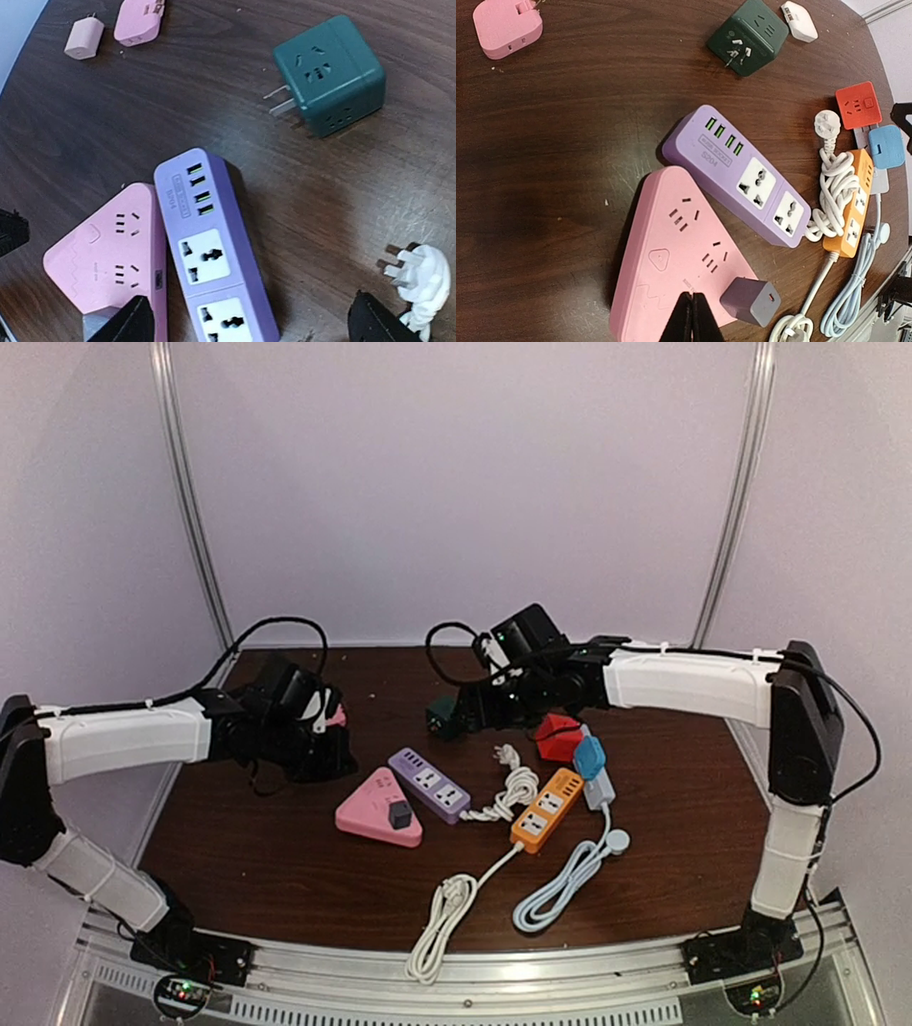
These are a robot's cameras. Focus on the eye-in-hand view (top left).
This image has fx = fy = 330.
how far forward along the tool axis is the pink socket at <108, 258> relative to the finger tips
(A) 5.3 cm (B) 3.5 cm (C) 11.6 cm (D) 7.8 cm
C
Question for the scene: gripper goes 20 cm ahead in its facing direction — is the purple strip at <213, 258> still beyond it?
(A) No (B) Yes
A
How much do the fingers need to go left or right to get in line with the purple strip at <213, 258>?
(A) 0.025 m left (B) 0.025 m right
A
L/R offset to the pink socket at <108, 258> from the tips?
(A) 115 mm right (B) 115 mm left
B
